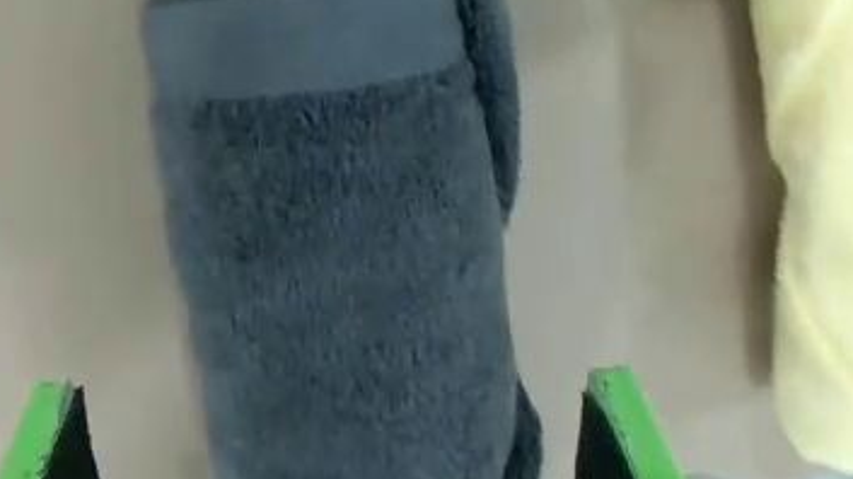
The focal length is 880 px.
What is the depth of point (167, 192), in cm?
19.9
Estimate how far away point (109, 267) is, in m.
0.24
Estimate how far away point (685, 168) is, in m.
0.28
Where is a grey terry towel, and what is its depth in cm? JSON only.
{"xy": [337, 90], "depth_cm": 16.9}
